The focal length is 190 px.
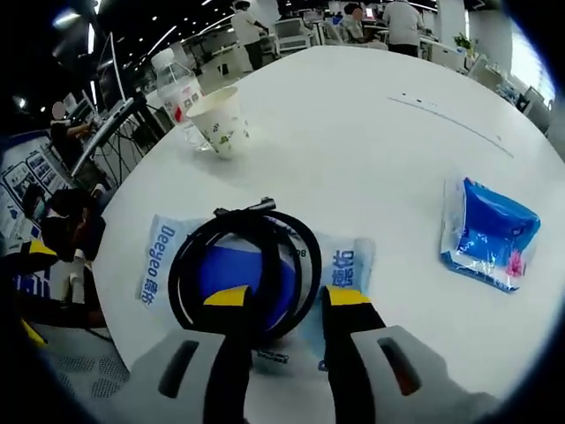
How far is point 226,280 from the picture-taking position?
0.438 ft

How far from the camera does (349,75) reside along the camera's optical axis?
0.328 metres

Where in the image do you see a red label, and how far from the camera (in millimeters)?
[178, 114], 198 millimeters

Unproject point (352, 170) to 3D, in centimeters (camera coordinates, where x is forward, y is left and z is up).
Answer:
(17.5, -6.7, 3.8)

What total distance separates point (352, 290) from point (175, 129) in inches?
18.78

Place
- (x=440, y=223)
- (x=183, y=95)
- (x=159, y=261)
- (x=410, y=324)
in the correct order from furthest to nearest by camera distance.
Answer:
(x=183, y=95)
(x=159, y=261)
(x=440, y=223)
(x=410, y=324)

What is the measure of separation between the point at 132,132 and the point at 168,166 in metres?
1.570

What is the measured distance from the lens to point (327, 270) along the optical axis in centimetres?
12.4

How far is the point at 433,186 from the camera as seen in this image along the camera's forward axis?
5.63 inches

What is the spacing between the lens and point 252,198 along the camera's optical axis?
18.5 cm

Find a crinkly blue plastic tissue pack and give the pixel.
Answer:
(490, 230)

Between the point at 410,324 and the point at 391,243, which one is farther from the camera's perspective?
the point at 391,243

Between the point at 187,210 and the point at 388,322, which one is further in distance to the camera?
the point at 187,210

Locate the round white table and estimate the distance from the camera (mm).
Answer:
[371,116], 222 mm

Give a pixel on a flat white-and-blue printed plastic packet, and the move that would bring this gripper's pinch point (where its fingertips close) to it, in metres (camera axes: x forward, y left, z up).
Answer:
(344,265), offset (-0.007, -0.030, 0.016)

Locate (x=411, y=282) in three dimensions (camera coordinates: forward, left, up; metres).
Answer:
(0.108, -0.093, -0.054)

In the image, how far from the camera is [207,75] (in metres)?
3.652

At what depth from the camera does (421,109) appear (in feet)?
0.705

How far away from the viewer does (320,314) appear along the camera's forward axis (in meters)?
0.109

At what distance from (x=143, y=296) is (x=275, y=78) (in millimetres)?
513

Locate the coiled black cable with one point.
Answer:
(243, 270)

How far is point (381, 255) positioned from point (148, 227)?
26.9 centimetres
